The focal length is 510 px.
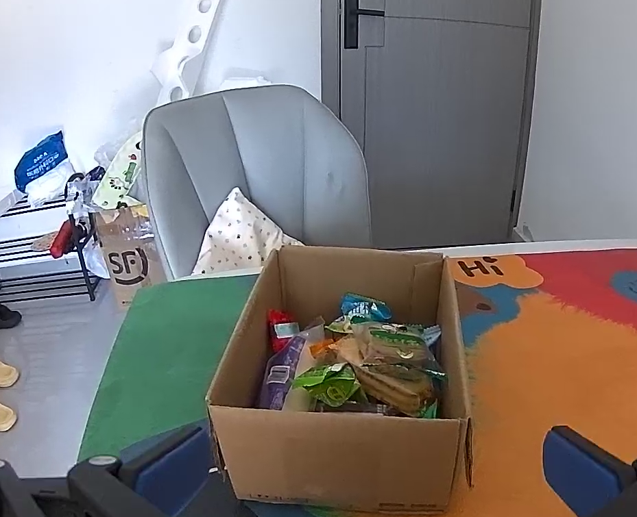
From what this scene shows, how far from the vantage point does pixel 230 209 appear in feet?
2.977

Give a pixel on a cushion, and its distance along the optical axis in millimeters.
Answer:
[241, 237], 907 millimeters

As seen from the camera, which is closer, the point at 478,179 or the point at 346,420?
the point at 346,420

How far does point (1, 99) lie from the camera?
1.712 meters

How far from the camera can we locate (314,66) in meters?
1.801

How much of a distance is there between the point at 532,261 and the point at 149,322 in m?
0.467

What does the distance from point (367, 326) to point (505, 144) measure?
183.9 cm

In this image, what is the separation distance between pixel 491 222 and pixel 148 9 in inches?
65.31

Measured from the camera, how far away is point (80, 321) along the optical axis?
1.823 m

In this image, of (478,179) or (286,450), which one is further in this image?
(478,179)

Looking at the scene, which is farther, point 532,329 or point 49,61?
point 49,61

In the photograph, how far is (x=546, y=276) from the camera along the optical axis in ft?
1.880

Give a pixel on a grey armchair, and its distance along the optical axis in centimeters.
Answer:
[254,172], 98.2 centimeters

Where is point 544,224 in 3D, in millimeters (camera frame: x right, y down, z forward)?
(891, -148, 1896)

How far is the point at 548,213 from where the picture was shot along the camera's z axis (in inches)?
72.65

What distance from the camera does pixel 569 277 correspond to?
57.0 centimetres

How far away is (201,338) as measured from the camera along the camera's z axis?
1.624 ft

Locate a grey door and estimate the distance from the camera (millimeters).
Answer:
[439, 50], 1796 millimeters

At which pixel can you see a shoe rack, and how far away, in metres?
(20, 248), 1.957 metres

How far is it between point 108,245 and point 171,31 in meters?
0.801

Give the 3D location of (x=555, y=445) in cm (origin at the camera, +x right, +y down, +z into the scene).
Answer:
(6.1, 4.8, 11.6)
